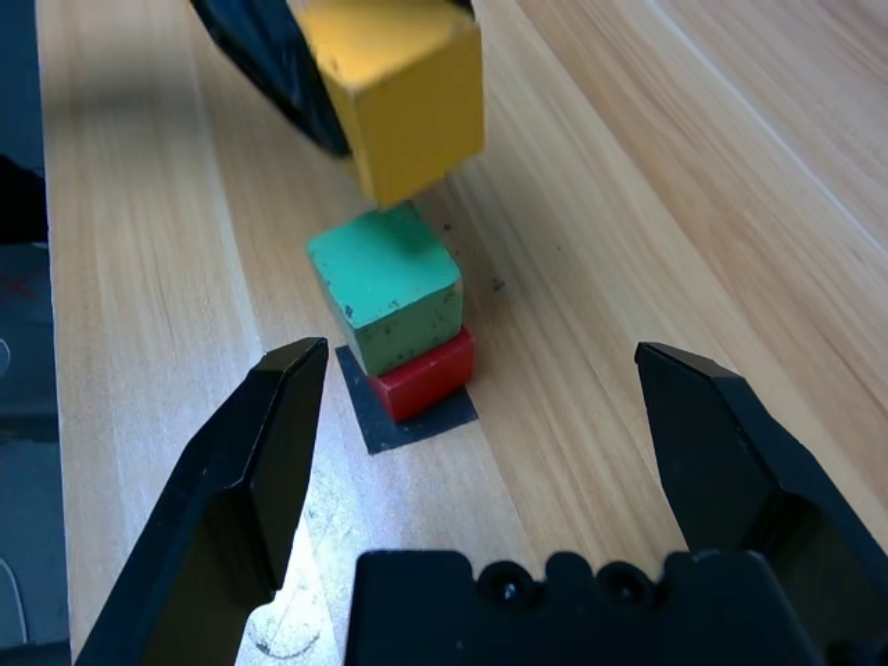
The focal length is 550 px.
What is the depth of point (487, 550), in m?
0.212
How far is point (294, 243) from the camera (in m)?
0.288
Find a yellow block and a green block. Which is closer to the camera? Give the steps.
Yellow block: pixel (403, 90), depth ≈ 13.8 cm
Green block: pixel (386, 285), depth ≈ 18.3 cm
Compare the depths: 13.8 < 18.3
Closer: yellow block
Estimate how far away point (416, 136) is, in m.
0.148
